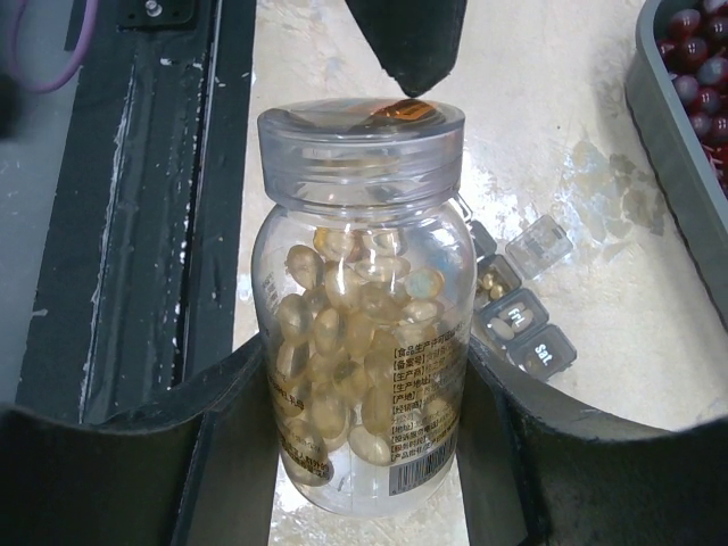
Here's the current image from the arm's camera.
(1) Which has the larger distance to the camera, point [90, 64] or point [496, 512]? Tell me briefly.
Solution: That would be point [90, 64].
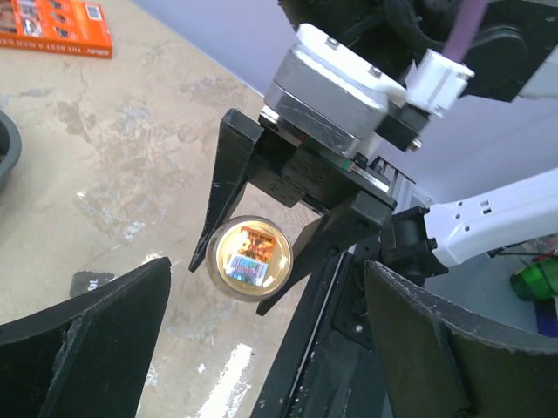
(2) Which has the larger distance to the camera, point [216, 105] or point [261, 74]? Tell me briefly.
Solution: That would be point [261, 74].
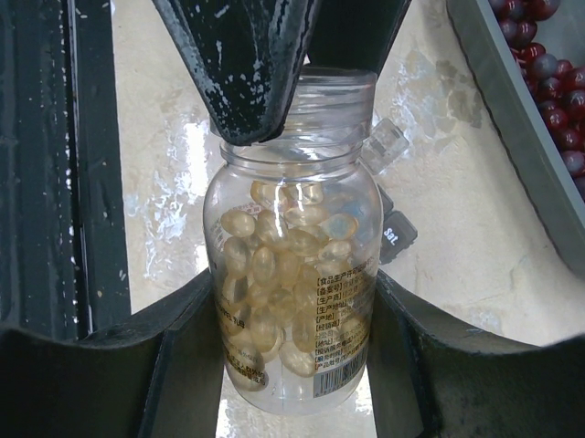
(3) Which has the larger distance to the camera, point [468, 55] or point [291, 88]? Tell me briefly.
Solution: That would be point [468, 55].
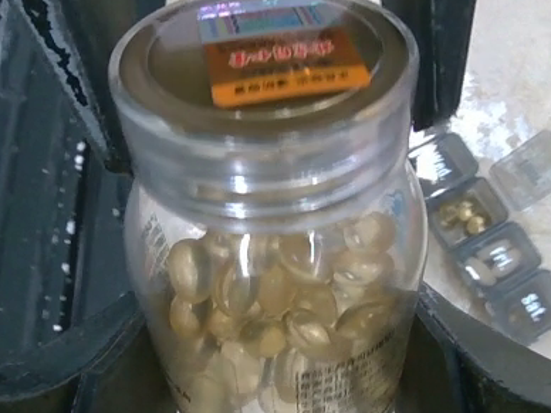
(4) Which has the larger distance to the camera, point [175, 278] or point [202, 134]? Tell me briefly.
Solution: That would be point [175, 278].
